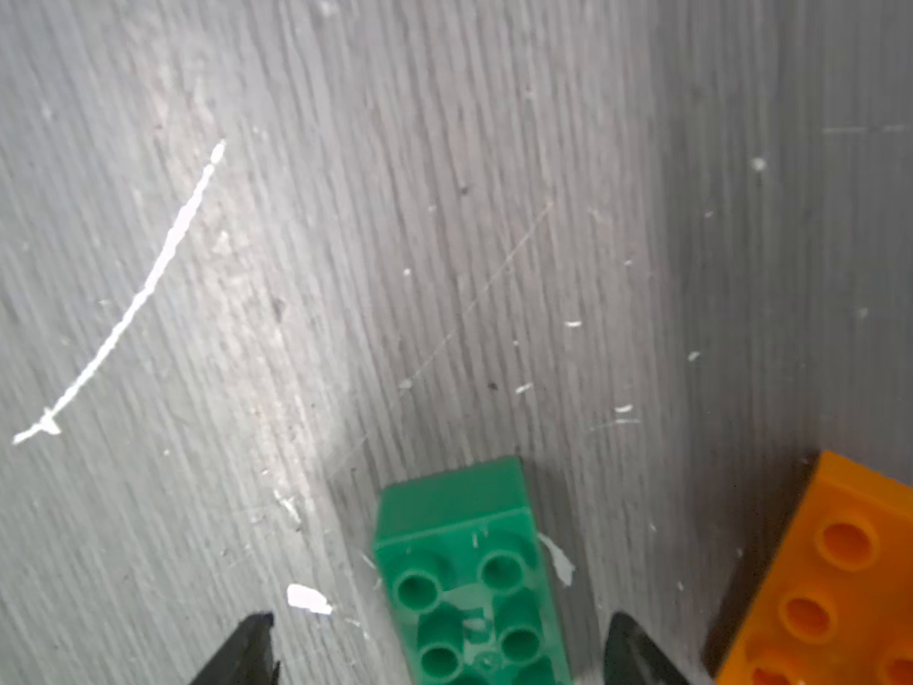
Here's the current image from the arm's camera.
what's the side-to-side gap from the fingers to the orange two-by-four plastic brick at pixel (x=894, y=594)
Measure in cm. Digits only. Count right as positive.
7.8
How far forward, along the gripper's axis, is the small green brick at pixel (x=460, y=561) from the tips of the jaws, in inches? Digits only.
0.3
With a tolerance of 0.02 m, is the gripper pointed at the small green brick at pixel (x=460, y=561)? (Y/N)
Y
